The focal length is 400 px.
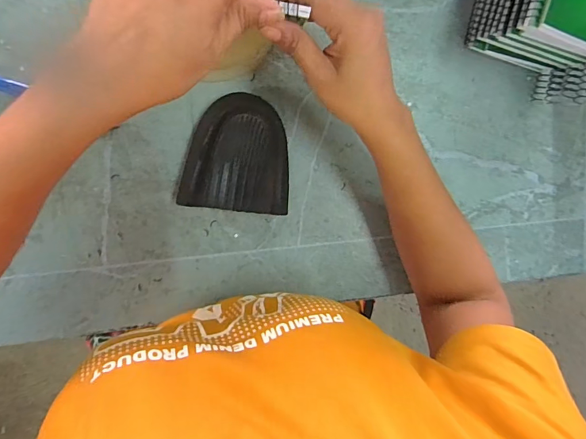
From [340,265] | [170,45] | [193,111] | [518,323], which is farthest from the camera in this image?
[518,323]

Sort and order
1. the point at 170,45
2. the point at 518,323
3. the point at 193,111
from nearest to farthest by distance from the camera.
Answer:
the point at 170,45, the point at 193,111, the point at 518,323

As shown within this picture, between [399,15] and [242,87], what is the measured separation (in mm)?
170

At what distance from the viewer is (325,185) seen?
40.2 cm

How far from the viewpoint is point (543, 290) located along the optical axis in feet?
4.820

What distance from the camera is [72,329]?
397 millimetres

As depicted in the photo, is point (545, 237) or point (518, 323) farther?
point (518, 323)

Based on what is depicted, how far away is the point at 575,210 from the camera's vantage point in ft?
1.429

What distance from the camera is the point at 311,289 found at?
0.414 m

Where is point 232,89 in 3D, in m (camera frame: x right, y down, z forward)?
(-0.057, -0.123, 0.379)

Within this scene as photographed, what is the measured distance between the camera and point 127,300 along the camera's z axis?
1.308 ft

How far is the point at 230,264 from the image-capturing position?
40.4 centimetres

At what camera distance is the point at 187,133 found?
379 mm

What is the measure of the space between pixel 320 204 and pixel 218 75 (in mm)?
158

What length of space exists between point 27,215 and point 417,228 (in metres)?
0.287

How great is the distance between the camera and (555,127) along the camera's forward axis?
41.8 centimetres

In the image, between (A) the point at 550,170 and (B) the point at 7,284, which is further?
(A) the point at 550,170

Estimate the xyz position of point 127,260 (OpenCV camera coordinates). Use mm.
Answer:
(-161, 40, 393)

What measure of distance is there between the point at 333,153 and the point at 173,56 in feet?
0.702

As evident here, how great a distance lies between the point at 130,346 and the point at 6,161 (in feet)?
0.435

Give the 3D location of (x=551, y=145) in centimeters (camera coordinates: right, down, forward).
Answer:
(27.7, -8.0, 42.1)

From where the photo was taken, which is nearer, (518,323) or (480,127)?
(480,127)

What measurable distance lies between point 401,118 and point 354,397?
201mm
